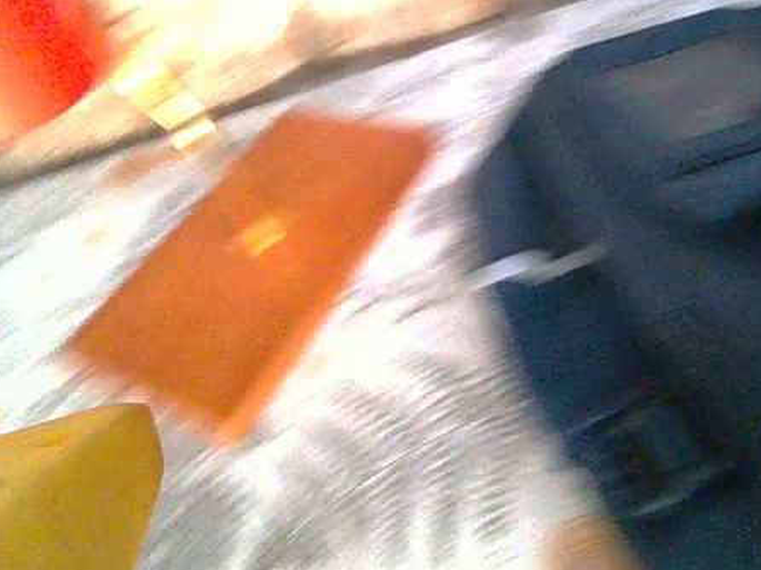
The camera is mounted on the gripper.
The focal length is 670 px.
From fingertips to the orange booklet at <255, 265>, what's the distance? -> 0.293 m
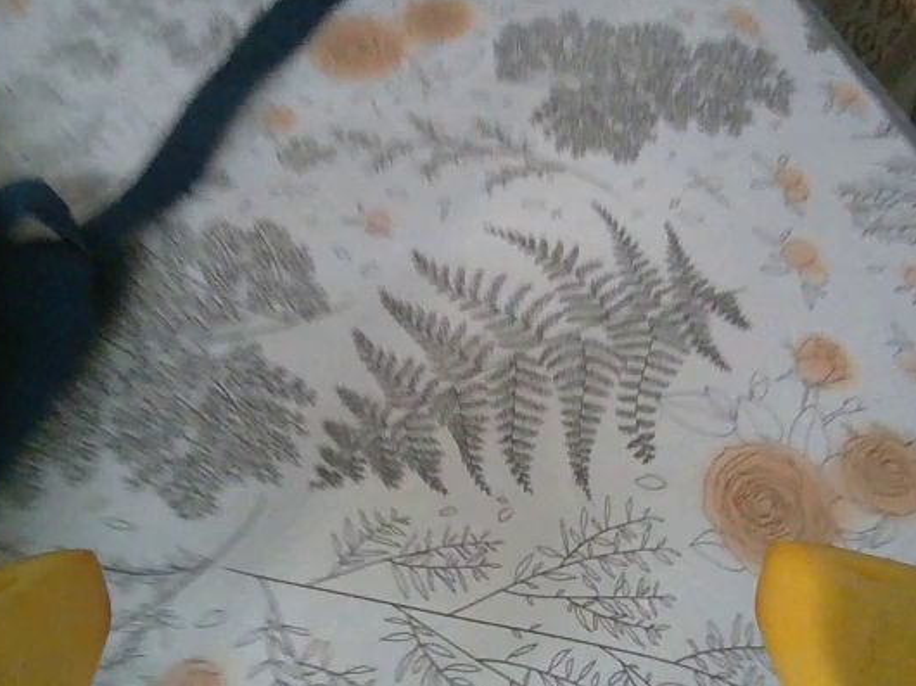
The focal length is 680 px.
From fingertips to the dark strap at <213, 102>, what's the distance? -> 0.235 m
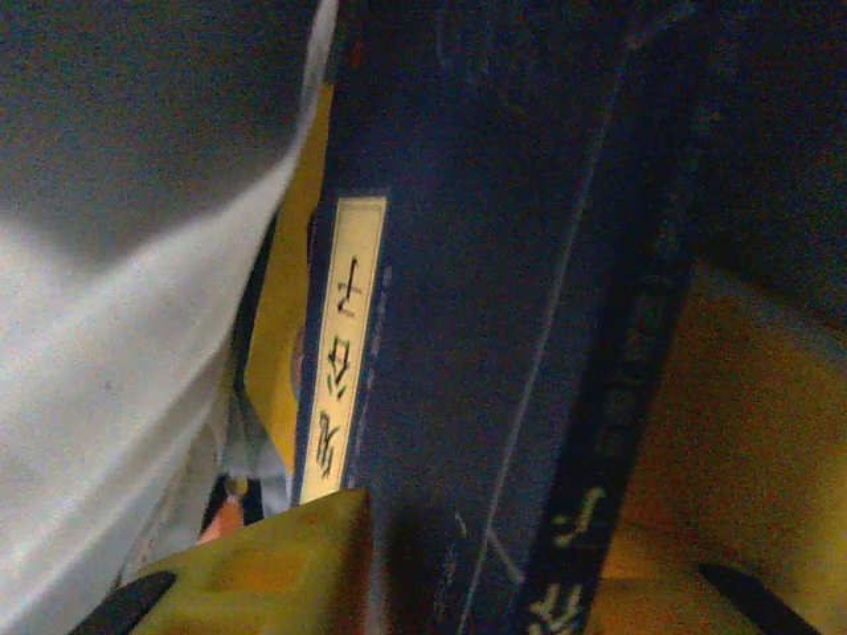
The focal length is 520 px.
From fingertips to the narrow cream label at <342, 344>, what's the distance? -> 0.040 m
